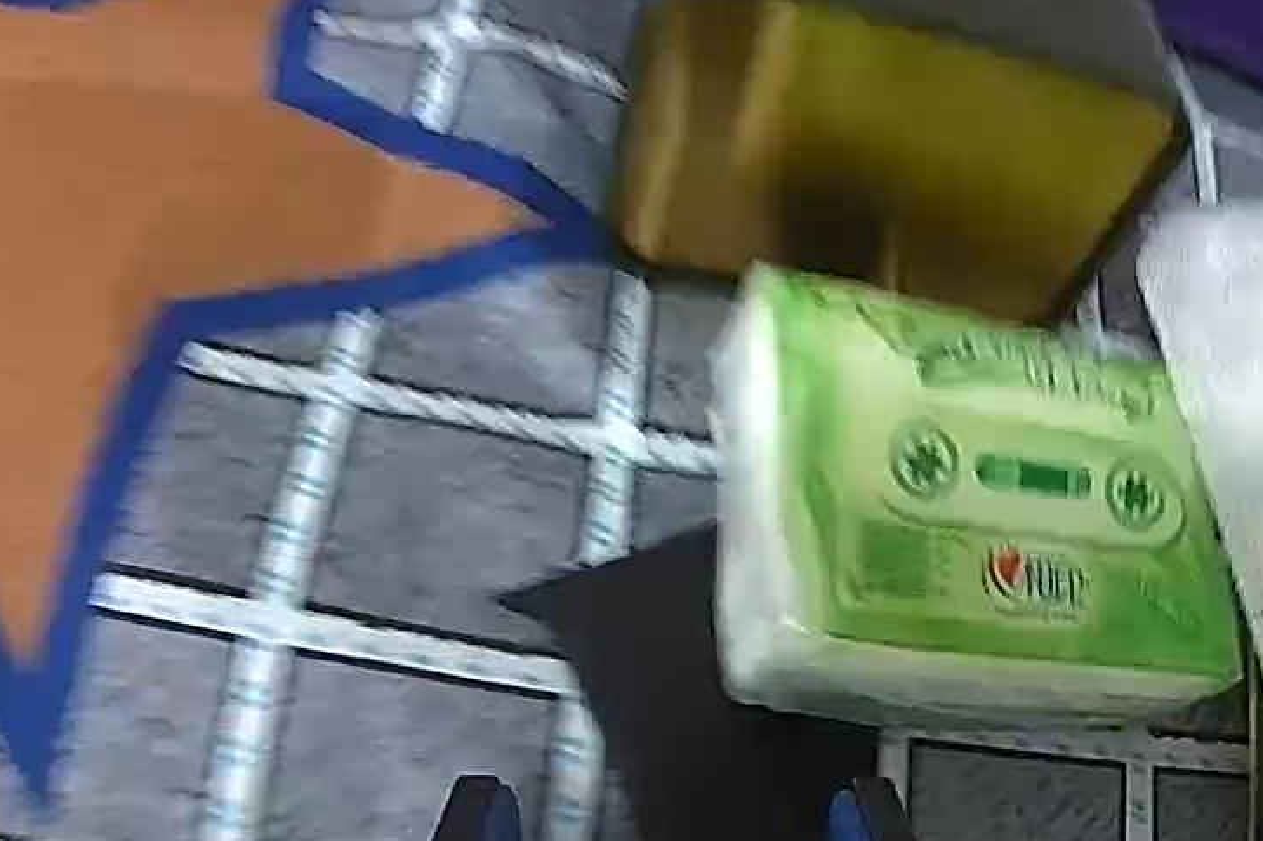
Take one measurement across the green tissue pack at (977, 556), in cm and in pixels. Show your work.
Physical span ≈ 5.5 cm
Edges: (975, 313), (979, 723)
Span in the image = sqrt((979 - 975)^2 + (723 - 313)^2) = 410 px
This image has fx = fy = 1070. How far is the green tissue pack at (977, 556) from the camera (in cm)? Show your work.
Depth = focal length * physical span / span in the image = 1070 * 5.5 / 410 = 14.4 cm
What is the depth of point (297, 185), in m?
0.167
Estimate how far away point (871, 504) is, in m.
0.128
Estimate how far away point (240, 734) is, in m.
0.129
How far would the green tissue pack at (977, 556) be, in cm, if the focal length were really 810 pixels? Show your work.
Depth = focal length * physical span / span in the image = 810 * 5.5 / 410 = 10.9 cm
